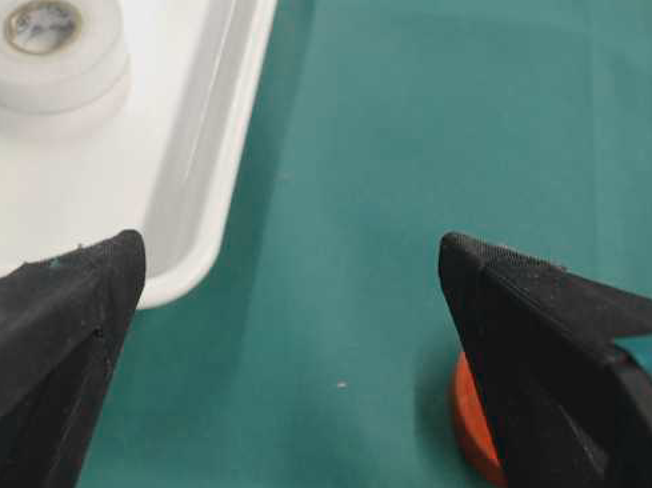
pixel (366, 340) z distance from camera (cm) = 35.4
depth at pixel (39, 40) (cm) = 39.8
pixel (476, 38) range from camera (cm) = 44.3
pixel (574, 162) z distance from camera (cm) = 40.7
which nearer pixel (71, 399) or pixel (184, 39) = pixel (71, 399)
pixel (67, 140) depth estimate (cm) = 39.0
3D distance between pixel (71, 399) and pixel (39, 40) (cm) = 30.8
